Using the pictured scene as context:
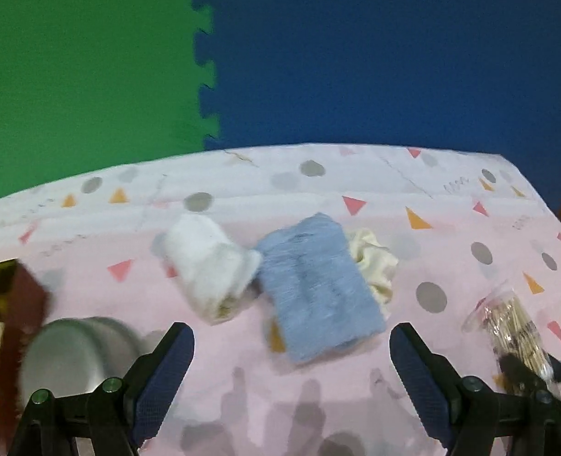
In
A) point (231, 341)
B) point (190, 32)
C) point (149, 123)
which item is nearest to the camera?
point (231, 341)

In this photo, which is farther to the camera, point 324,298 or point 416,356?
point 324,298

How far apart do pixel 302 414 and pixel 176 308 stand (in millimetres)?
126

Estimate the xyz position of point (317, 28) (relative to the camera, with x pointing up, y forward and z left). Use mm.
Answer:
(241, 277, -41)

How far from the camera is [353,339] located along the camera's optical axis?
15.8cm

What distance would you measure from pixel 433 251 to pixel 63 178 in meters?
0.509

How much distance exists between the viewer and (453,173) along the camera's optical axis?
36.5 centimetres

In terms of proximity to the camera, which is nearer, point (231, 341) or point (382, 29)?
point (231, 341)

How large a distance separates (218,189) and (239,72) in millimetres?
151

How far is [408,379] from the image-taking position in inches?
3.31

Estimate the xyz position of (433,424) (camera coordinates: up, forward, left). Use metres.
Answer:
(-0.058, 0.060, -0.045)

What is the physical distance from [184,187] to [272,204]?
0.349ft

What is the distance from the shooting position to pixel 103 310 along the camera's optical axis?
0.203 m

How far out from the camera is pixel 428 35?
28.0 centimetres

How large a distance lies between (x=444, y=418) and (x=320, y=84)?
0.365 m

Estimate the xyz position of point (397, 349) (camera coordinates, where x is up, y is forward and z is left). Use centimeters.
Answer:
(-4.8, 9.8, -4.6)

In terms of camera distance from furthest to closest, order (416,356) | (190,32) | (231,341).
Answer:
(190,32) → (231,341) → (416,356)

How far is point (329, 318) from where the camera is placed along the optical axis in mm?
157

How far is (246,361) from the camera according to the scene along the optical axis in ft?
0.603

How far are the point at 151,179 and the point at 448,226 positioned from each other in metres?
0.359

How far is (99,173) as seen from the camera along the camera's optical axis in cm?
33.7

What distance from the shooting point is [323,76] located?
32.3cm
